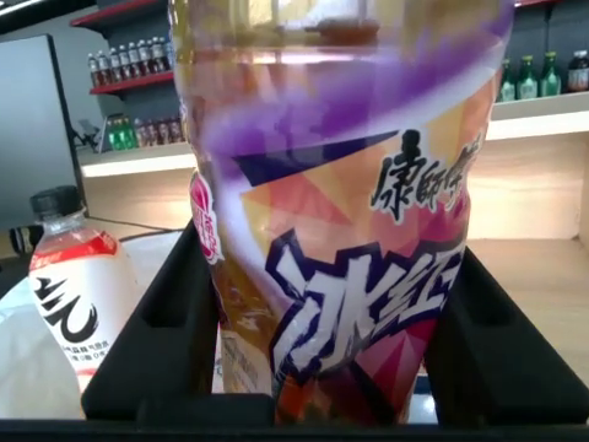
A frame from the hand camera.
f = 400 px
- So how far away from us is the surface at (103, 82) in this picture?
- It's 2.127 m away.
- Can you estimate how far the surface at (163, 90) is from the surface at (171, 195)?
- It comes to 1.702 m.
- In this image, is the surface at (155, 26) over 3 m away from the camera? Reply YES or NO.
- NO
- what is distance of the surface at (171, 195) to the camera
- 0.691 m, roughly.
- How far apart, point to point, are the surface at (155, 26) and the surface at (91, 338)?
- Best guess: 2.142 m.
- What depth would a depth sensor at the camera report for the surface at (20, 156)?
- That's 0.659 m.
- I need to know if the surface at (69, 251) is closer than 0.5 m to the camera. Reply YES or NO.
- YES
